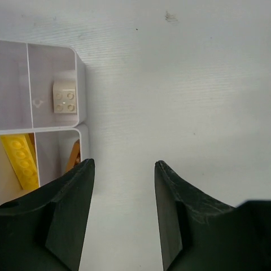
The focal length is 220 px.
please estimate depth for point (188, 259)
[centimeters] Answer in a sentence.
In camera coordinates, point (188, 259) has a depth of 7 centimeters.
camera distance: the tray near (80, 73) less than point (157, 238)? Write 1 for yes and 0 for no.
1
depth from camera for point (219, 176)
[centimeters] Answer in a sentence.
The distance between the lens and point (219, 176) is 36 centimeters.
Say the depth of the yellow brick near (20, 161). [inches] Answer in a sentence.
In this image, the depth of the yellow brick near (20, 161) is roughly 11 inches.
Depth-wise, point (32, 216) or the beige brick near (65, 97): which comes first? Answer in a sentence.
Checking point (32, 216) against the beige brick near (65, 97), the one with less depth is point (32, 216).
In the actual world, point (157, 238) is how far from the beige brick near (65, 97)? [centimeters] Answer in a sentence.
The vector from point (157, 238) to the beige brick near (65, 97) has a length of 27 centimeters.
